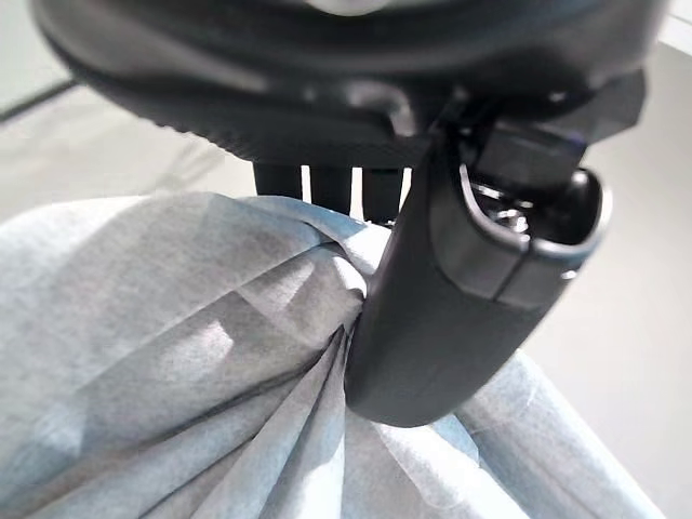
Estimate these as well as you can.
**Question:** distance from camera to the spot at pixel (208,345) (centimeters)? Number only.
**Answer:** 9.4

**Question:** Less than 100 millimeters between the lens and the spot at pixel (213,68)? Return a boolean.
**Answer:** True

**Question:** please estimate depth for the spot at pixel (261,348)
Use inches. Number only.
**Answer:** 3.7

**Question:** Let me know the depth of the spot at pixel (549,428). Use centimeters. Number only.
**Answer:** 10.4

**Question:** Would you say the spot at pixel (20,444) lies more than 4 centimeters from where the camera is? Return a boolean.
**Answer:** True

